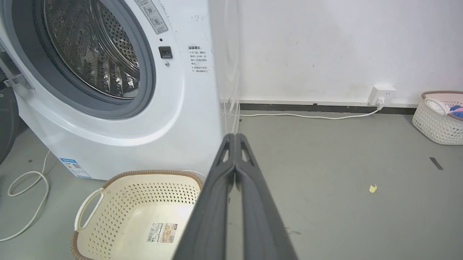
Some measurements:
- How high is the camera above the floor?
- The camera is at 22.9 inches.
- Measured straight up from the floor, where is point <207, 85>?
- Its height is 16.7 inches.
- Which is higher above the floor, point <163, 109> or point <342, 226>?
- It's point <163, 109>.
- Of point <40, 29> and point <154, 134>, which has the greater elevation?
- Point <40, 29> is higher.
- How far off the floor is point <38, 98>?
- Its height is 14.8 inches.
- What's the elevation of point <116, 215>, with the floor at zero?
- It's 2.2 inches up.
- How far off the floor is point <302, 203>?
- It's 0.0 inches up.
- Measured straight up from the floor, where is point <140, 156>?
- It's 7.7 inches up.
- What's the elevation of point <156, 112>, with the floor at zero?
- Its height is 13.4 inches.
